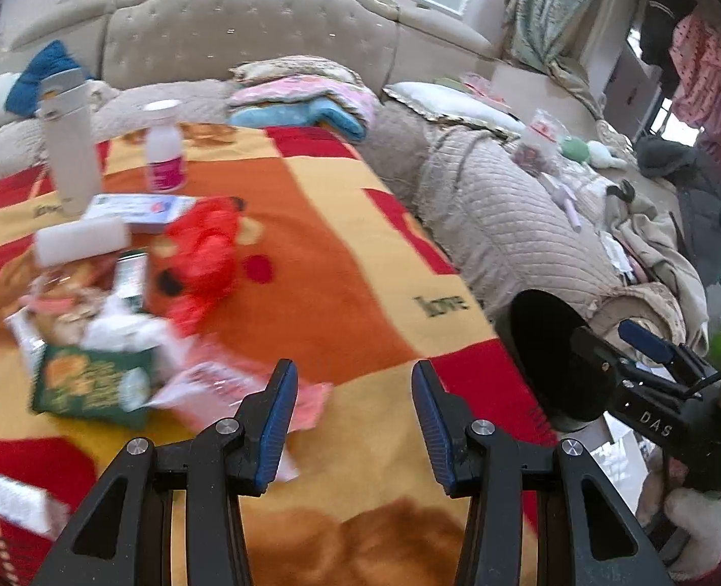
Depth reading at pixel (x=285, y=150)? Reply in plain English.
It's 16.8 in away.
How much farther off is pixel (x=402, y=227) than pixel (x=286, y=317)? Reply in plain English.
Roughly 5.0 in farther from the camera.
Checking: how far is pixel (x=593, y=264) from my camera right now? Reply in plain English.
The camera is 27.5 in from pixel (x=593, y=264).
depth from camera for pixel (x=136, y=152)
Reply in plain English.
That's 13.6 in.
From where the camera is, is pixel (x=335, y=198) the more distant one compared to pixel (x=381, y=555)? (yes/no)
yes
How far would I have to move to get from pixel (x=335, y=198) to pixel (x=285, y=150) in a straight line? Reply in plain English.
It comes to 5.7 in.
